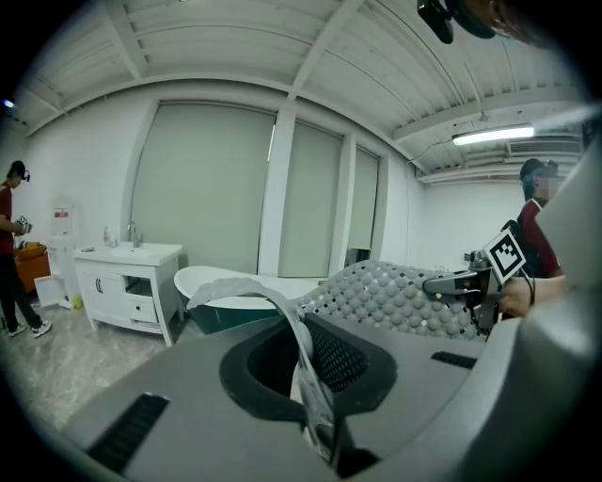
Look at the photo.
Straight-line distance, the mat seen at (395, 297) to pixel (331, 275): 176 cm.
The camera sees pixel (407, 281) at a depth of 26 cm.
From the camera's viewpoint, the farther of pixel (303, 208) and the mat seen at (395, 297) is pixel (303, 208).
